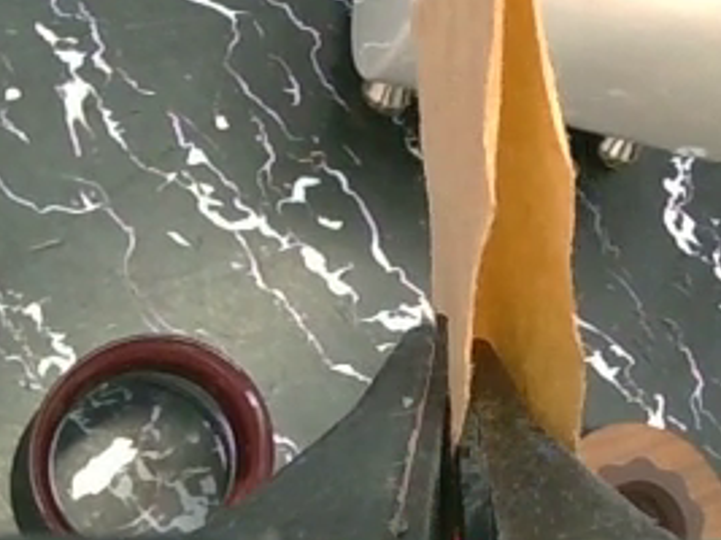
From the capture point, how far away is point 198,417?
0.464 meters

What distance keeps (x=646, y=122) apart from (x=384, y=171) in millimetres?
136

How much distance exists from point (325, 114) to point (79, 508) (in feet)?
0.680

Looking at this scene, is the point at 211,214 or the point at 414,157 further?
the point at 414,157

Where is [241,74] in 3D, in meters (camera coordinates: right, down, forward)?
(-0.055, -0.093, 0.505)

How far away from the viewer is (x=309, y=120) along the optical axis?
509mm

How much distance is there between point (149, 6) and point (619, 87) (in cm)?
22.8

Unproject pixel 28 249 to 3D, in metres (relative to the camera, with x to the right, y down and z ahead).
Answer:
(-0.139, -0.009, 0.462)

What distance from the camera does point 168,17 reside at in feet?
1.649

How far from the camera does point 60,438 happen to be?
0.447 m

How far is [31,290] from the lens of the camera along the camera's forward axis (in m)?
0.458

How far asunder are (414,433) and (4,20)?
0.432 metres

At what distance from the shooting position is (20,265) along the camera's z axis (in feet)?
1.506

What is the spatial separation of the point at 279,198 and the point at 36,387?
0.133 metres

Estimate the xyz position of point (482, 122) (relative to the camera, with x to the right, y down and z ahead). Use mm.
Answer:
(11, -13, 93)

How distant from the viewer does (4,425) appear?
1.455 feet

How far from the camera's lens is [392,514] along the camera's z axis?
84mm

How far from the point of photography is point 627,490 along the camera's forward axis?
487 millimetres

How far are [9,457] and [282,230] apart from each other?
0.487ft
